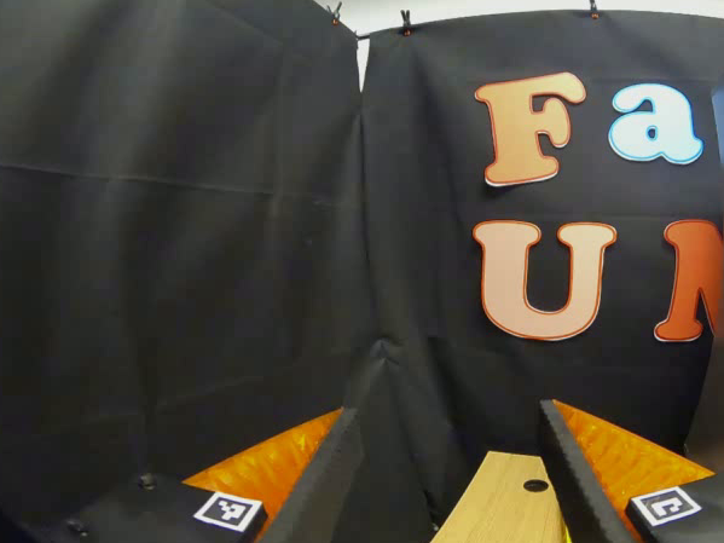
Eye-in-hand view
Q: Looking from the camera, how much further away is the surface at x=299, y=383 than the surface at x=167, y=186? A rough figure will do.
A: Roughly 249 millimetres.
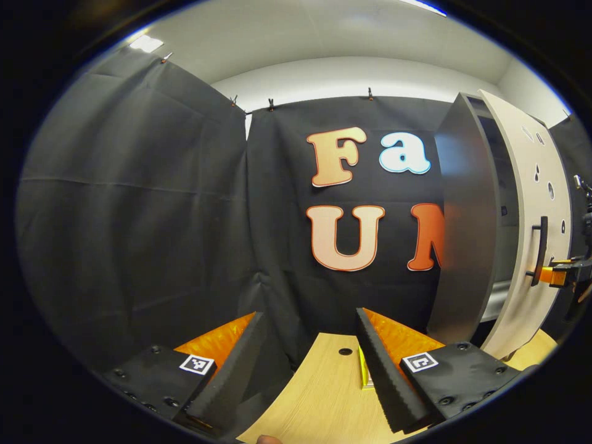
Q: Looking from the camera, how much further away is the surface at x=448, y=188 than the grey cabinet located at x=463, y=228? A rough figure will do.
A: Roughly 97 millimetres.
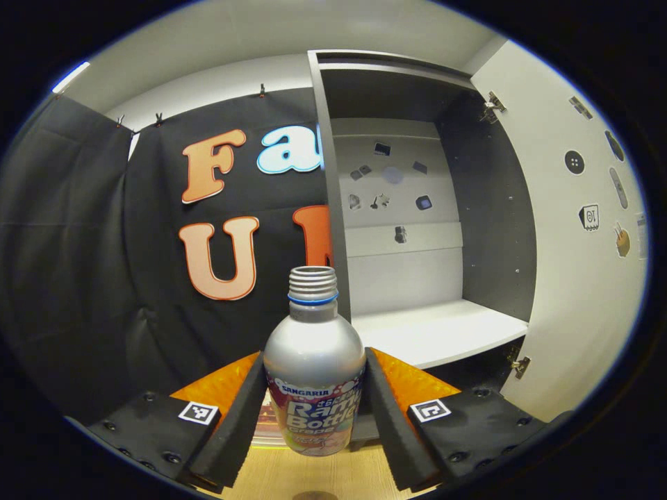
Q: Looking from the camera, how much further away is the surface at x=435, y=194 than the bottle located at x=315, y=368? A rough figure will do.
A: Roughly 460 millimetres.
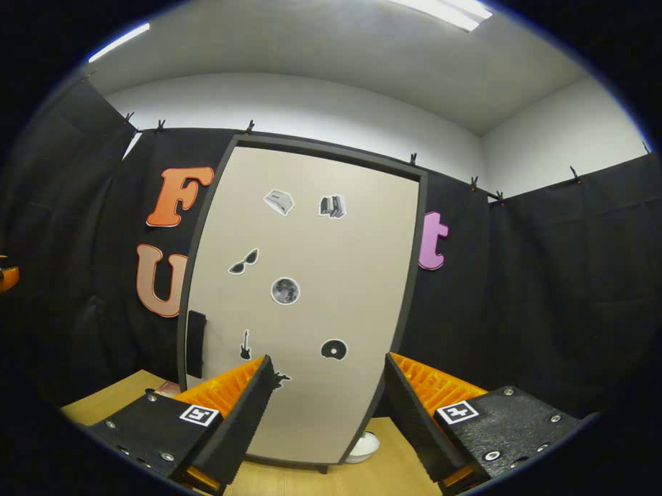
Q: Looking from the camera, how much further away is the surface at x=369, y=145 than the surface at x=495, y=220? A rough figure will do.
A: Roughly 209 millimetres.
